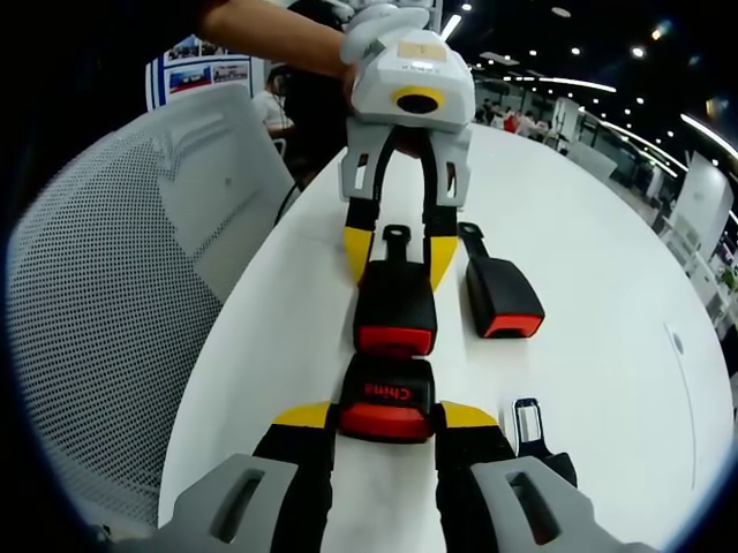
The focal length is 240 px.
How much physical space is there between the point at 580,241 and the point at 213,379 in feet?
1.63

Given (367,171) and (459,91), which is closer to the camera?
(459,91)

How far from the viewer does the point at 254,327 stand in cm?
16.8

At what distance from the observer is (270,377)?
14.2 cm

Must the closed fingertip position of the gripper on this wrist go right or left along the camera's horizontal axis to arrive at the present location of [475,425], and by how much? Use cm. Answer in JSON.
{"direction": "right", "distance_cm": 3.4}

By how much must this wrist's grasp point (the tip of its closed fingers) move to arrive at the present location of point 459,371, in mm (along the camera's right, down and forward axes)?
(52, -2, 27)

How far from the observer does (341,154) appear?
462mm

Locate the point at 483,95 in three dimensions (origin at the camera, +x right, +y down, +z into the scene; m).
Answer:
(2.207, -3.947, 3.590)

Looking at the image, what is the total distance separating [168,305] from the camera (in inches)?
7.73

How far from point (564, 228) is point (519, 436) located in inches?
14.06

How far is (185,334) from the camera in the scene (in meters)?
0.21

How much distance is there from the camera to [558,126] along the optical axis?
2853 millimetres

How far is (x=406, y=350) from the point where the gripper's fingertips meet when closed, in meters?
0.03

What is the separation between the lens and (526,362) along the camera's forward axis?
6.16 inches

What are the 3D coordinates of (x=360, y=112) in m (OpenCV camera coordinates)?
(-0.012, -0.114, 0.133)

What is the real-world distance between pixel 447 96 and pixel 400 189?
0.24 meters

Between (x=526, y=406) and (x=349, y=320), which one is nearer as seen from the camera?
(x=526, y=406)

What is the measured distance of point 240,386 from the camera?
0.13m

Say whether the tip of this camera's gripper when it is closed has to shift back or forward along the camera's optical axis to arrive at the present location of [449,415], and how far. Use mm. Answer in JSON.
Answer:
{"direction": "back", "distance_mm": 38}

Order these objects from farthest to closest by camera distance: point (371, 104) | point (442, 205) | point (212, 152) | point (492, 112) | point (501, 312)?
point (492, 112) > point (212, 152) > point (442, 205) > point (501, 312) > point (371, 104)

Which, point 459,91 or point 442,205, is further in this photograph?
point 442,205

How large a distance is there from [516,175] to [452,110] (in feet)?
1.56

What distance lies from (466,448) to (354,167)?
18.1cm

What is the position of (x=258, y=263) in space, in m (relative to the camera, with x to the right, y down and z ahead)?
(-0.116, -0.020, 0.217)

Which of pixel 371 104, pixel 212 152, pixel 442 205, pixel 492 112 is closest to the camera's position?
pixel 371 104

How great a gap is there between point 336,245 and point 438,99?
0.548 ft

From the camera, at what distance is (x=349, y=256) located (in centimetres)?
18.6
